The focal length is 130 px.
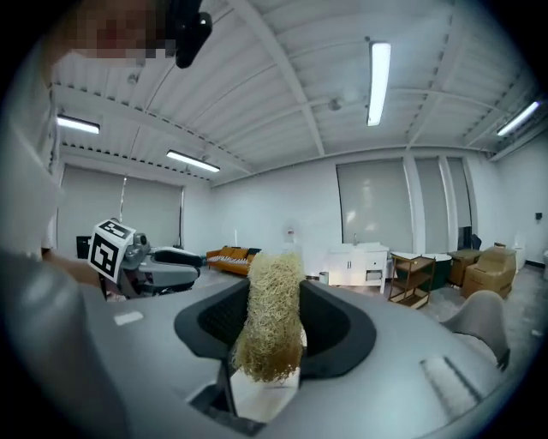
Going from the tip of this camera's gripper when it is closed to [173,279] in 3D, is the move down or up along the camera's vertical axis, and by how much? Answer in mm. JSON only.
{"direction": "down", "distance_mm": 39}

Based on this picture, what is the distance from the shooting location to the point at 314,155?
8.547 feet

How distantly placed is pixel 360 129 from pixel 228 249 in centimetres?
435.7

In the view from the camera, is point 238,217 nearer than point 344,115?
No

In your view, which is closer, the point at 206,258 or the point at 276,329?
the point at 276,329

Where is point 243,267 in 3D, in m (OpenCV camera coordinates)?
(-0.780, 1.167, 2.854)

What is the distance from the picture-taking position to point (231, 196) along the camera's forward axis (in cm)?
390.6

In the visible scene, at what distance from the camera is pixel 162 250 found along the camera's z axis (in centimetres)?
19.9

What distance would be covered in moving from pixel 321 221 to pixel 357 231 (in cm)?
77.6

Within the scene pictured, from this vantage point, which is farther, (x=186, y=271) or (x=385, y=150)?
(x=385, y=150)

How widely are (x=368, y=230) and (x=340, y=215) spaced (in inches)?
25.94

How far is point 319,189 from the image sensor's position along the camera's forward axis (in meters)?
2.700

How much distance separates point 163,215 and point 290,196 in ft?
11.876

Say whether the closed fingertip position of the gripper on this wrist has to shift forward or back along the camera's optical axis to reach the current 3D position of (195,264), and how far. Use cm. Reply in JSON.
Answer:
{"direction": "forward", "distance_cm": 12.7}

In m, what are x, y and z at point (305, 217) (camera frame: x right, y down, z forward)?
(0.628, -0.015, 2.827)

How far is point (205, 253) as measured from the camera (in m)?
3.983

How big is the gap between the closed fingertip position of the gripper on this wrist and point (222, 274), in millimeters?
3641

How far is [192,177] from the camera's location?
145.02 inches

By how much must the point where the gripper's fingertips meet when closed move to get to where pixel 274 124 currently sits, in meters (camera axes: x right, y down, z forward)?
(-0.036, -1.583, 1.744)

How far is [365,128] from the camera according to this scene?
5.706 ft

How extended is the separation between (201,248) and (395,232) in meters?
5.265

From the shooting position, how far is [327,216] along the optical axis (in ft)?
8.580

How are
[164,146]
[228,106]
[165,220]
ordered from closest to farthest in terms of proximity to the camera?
[228,106], [164,146], [165,220]

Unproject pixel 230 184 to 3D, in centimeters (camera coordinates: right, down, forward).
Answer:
(-149.2, -107.3, 396.2)

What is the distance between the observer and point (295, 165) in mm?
2967

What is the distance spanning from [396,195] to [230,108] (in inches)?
129.89

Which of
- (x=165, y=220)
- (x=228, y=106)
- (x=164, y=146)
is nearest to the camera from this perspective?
(x=228, y=106)
